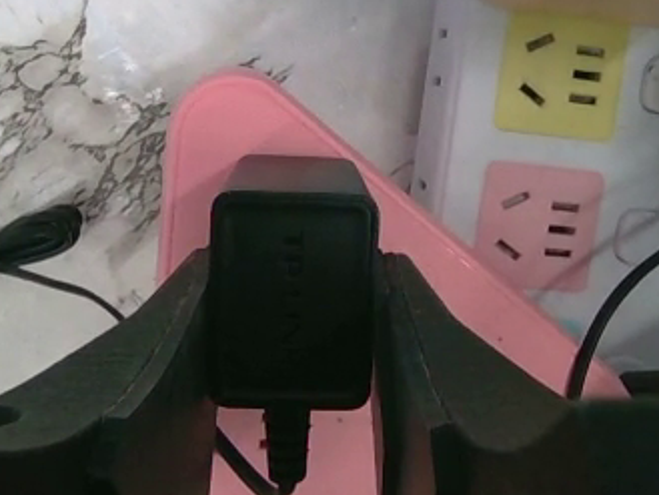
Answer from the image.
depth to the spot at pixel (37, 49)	21 cm
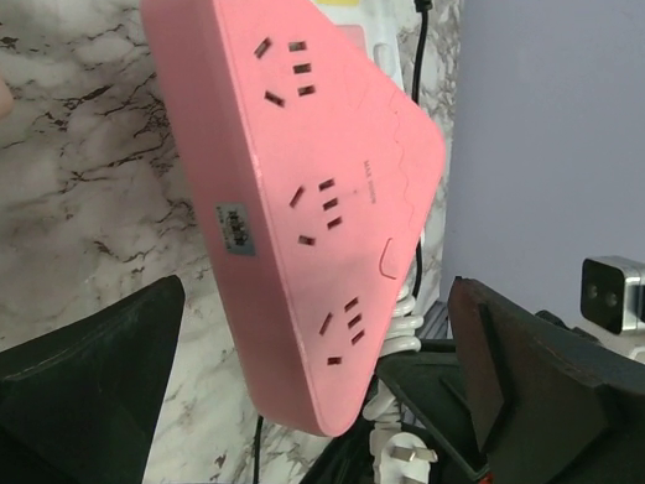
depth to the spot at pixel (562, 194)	66 cm
